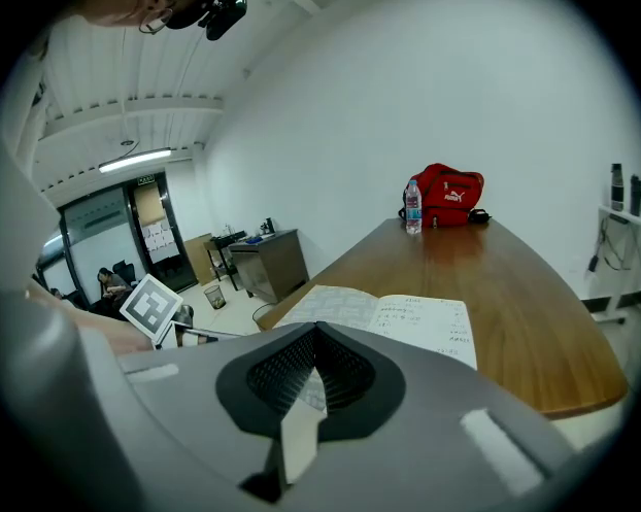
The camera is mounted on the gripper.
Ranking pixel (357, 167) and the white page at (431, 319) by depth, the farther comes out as pixel (357, 167).
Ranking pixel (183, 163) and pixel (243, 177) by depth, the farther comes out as pixel (183, 163).
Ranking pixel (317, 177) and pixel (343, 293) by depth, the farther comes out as pixel (317, 177).
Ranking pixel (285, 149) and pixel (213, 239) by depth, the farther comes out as pixel (213, 239).
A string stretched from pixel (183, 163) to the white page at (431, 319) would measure 424 centimetres.
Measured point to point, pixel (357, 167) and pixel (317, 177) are 34 centimetres apart.
